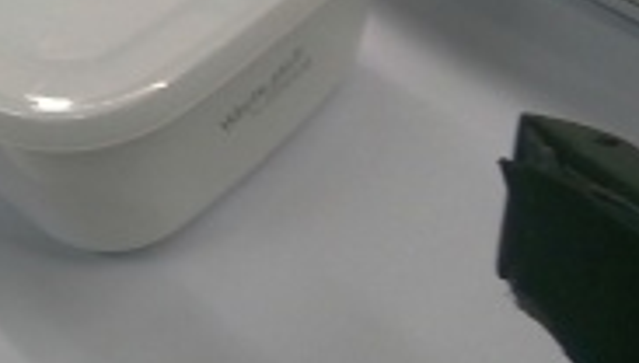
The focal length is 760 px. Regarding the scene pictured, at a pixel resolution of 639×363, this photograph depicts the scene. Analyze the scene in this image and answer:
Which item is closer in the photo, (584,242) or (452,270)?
(584,242)

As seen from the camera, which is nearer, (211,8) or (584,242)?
(584,242)

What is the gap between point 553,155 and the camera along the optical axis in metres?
0.10

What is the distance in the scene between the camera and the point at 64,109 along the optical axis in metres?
0.12

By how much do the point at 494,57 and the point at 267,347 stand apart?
4.10 inches

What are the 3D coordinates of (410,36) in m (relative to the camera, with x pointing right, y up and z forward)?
(0.025, 0.042, 0.224)

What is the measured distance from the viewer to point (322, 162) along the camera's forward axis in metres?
0.20

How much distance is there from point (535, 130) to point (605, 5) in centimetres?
14.8

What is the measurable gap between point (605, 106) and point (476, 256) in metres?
0.06

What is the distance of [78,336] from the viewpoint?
0.17 metres

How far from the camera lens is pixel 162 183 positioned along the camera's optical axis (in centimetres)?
16.2

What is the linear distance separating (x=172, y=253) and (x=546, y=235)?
10.9 cm

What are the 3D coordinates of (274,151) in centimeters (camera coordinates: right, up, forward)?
(-1.2, 0.8, 20.1)

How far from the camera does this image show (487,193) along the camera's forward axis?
0.653 ft

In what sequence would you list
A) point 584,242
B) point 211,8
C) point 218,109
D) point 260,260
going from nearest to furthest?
1. point 584,242
2. point 211,8
3. point 218,109
4. point 260,260

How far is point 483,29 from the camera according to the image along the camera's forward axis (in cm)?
22.7

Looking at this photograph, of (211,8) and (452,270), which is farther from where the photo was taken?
(452,270)

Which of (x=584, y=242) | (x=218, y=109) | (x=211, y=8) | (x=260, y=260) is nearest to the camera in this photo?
(x=584, y=242)

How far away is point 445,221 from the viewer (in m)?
0.19

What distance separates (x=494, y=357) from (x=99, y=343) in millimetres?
87

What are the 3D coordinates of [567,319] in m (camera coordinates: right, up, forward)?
(0.027, -0.015, 0.092)

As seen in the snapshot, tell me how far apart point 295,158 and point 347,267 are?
32 millimetres

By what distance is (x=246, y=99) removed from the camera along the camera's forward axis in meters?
0.17
